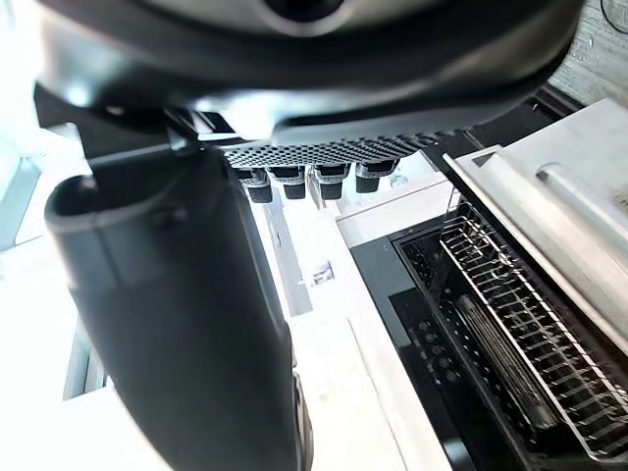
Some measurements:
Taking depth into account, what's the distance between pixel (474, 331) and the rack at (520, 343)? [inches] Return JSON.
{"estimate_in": 3.6}
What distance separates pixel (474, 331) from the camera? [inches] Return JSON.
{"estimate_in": 25.1}
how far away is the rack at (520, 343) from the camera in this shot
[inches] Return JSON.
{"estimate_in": 24.2}
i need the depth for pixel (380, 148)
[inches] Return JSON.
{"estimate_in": 3.1}
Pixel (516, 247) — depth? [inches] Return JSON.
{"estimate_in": 13.3}
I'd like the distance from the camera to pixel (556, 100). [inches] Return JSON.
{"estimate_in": 19.2}
